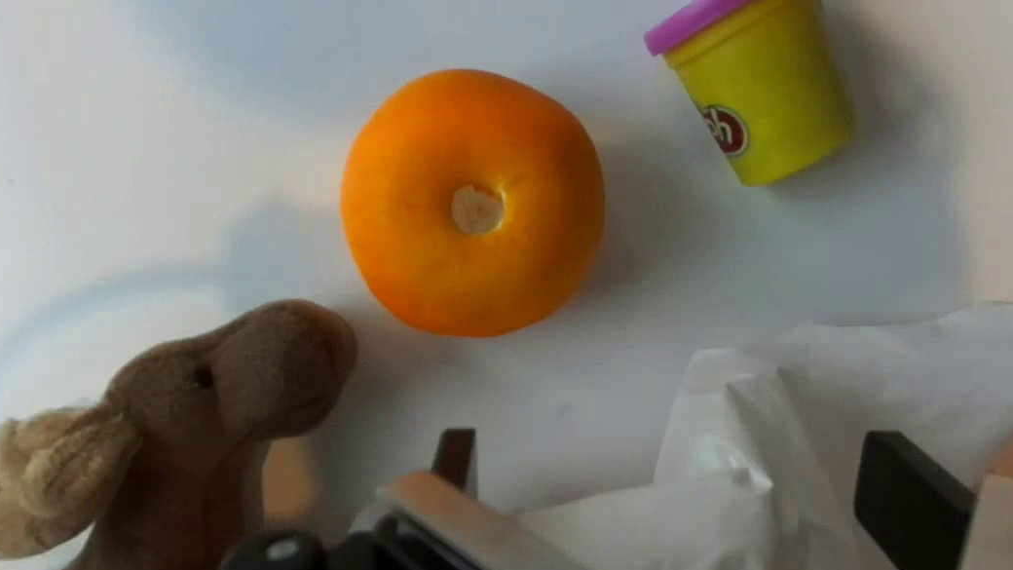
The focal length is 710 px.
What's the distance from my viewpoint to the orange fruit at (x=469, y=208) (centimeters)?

Maybe 20 cm.

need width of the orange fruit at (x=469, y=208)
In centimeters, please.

My estimate is 8 cm.

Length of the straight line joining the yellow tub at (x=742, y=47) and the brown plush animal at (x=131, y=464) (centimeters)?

roughly 21 cm

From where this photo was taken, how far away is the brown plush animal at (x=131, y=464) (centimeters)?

Estimated at 21 cm.

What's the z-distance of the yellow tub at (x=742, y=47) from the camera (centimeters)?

Depth: 19 cm.

